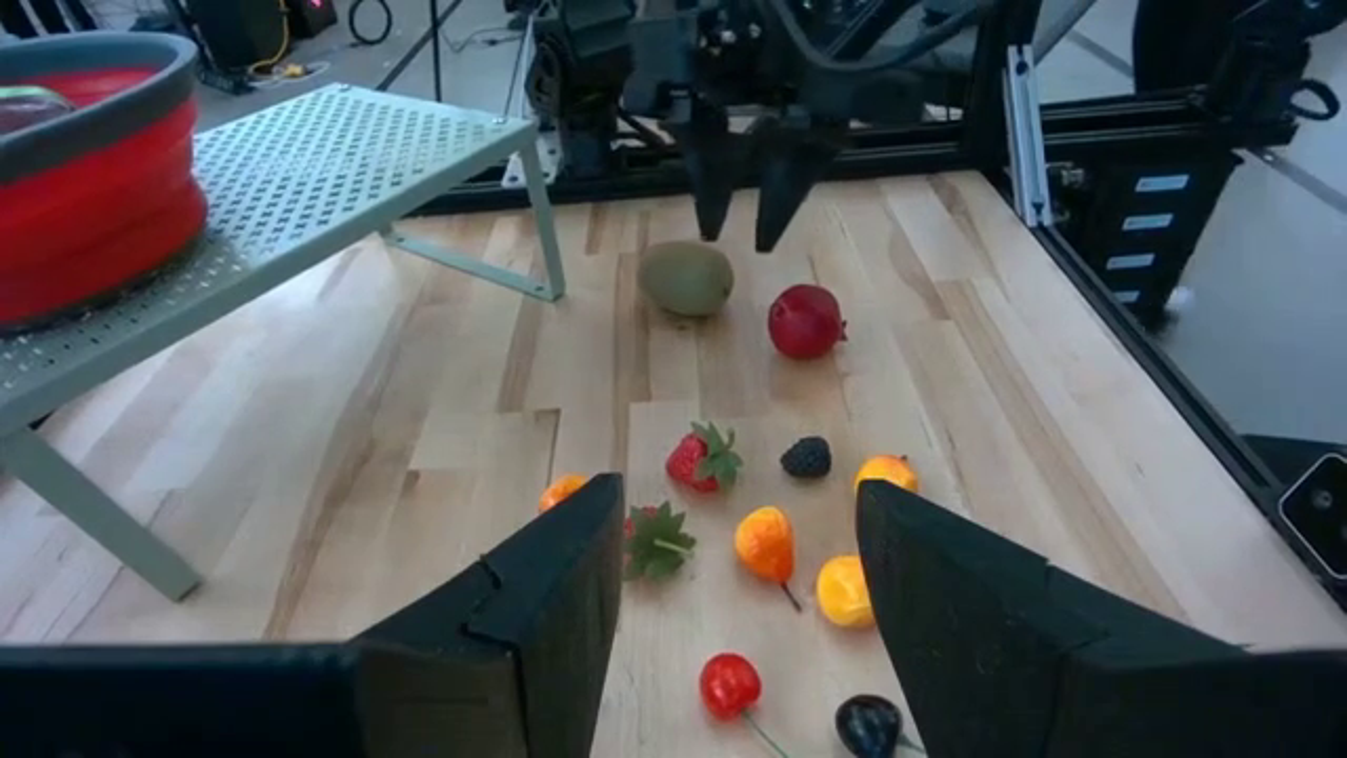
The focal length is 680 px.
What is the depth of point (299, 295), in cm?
55.5
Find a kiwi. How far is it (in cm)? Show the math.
Position in the image: (685, 276)
Edge pixels: (638, 278), (733, 278)
Size in the image = 733 - 638 = 95 px
Actual size ≈ 6.7 cm
Distance = focal length × actual size / size in the image = 680 × 6.7 / 95 = 48.0 cm
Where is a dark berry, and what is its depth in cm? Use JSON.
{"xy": [807, 462], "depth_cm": 36.4}
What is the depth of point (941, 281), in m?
0.50
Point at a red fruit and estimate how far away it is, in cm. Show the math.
Position in the image: (807, 327)
Edge pixels: (793, 286), (816, 356)
Size in the image = √((816 - 793)² + (356 - 286)²) = 74 px
Actual size ≈ 4.6 cm
Distance = focal length × actual size / size in the image = 680 × 4.6 / 74 = 42.3 cm
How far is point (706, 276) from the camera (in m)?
0.47
